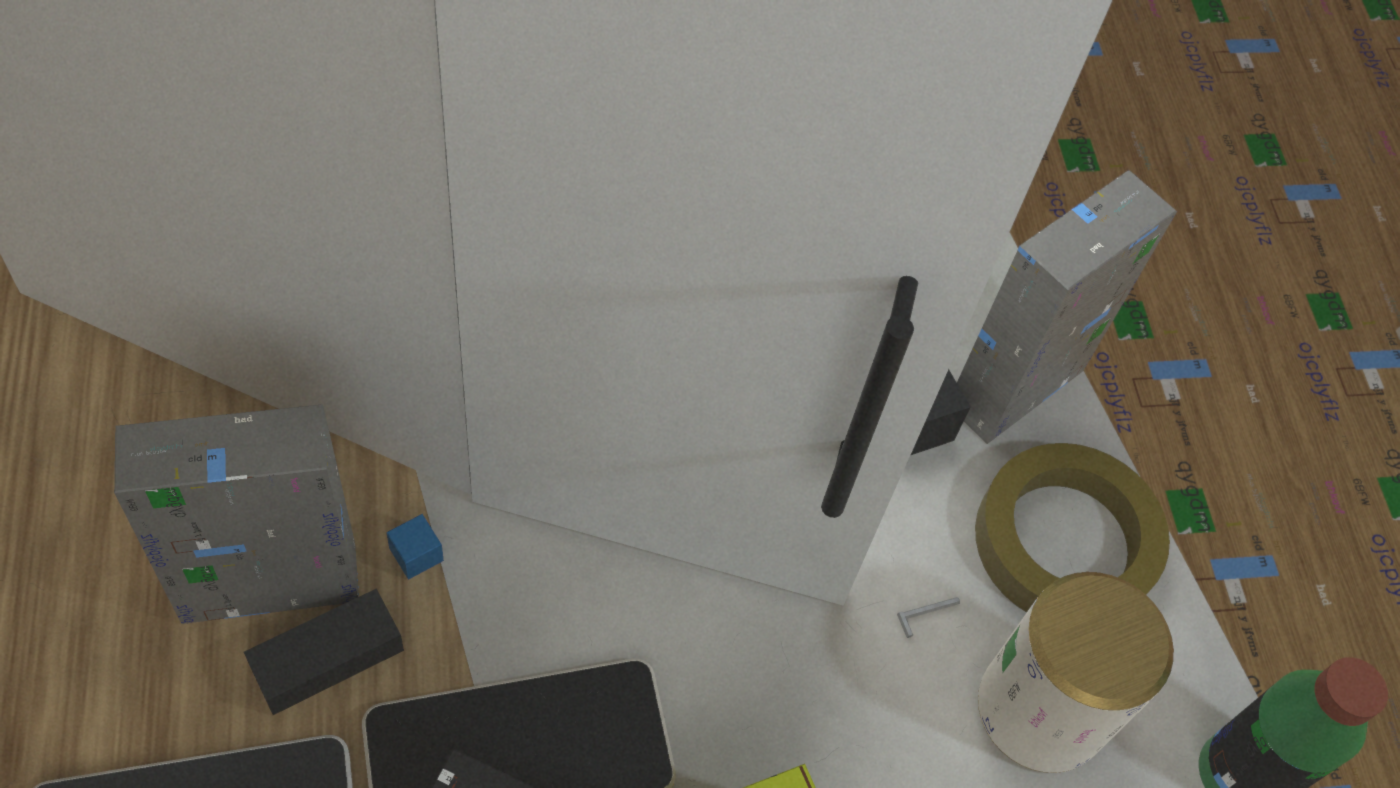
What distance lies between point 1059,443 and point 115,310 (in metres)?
0.568

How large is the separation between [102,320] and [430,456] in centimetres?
22.4

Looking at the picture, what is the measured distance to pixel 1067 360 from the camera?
2.992ft

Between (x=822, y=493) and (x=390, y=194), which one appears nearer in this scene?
(x=390, y=194)

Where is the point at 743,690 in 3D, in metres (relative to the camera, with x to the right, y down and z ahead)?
(0.024, 0.165, 0.833)

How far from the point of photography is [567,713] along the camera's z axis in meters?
0.808

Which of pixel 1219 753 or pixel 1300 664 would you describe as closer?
pixel 1219 753

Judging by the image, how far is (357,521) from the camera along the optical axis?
0.865m

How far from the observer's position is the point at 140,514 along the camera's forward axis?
711 millimetres

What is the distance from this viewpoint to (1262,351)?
2.165 metres

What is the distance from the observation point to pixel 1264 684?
1893 mm

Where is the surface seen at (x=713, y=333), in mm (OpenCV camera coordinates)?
(6, -27, 668)

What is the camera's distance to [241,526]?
739 millimetres

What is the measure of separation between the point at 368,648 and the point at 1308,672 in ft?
1.593

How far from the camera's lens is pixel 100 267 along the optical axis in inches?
33.28

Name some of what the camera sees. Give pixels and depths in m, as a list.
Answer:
- bottle (1296, 729): 0.740 m

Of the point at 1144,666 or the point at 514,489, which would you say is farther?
the point at 514,489

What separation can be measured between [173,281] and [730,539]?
1.104 ft
